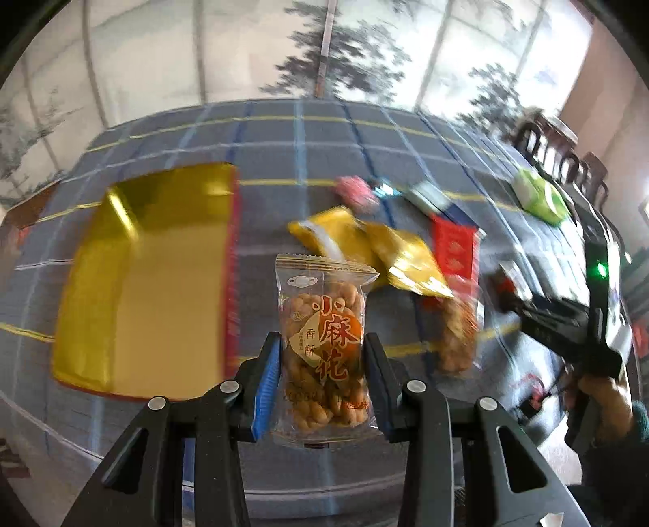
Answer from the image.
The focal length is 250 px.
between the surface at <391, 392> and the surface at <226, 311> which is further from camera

the surface at <226, 311>

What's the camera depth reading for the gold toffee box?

about 21cm

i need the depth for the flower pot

I'd need a view that shows the flower pot, and this one doesn't.

